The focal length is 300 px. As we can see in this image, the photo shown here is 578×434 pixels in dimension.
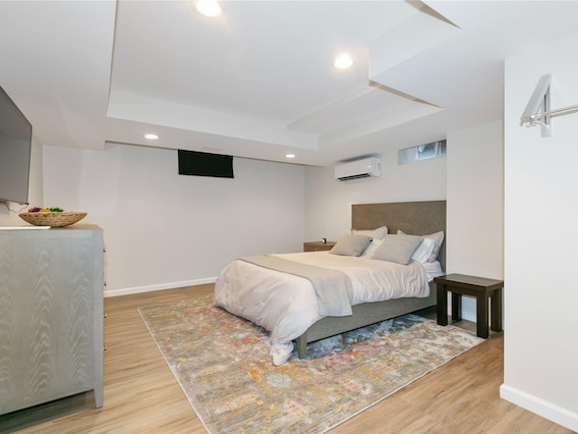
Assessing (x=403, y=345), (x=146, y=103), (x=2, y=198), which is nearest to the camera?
(x=2, y=198)

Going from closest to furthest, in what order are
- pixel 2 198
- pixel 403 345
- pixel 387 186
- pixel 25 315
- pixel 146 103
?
pixel 25 315
pixel 2 198
pixel 403 345
pixel 146 103
pixel 387 186

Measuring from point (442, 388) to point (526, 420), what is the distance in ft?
1.60

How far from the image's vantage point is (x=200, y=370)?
242 centimetres

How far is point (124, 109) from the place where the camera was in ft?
10.6

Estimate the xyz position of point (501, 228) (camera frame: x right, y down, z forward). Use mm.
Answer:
(2304, 127, 3163)

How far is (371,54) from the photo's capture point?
217 centimetres

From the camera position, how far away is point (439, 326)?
3.27m

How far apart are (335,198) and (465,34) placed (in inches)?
168

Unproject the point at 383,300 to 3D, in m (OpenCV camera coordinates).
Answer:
(0.99, 0.87, 3.10)

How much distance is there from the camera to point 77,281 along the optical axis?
1.96 metres

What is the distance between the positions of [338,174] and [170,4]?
393 centimetres

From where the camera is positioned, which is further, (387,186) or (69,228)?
(387,186)

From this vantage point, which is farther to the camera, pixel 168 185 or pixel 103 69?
pixel 168 185

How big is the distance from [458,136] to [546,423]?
9.58 ft

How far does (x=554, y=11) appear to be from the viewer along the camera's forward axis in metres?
1.45

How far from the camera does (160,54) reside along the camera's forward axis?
2.43 meters

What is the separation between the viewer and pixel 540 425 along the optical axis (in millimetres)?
1695

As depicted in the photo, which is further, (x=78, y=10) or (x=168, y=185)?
(x=168, y=185)

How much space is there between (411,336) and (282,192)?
408 centimetres

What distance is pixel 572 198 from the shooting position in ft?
5.35

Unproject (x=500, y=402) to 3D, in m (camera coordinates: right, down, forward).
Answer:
(1.38, 1.21, 1.91)

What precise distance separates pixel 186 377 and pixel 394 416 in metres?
1.51
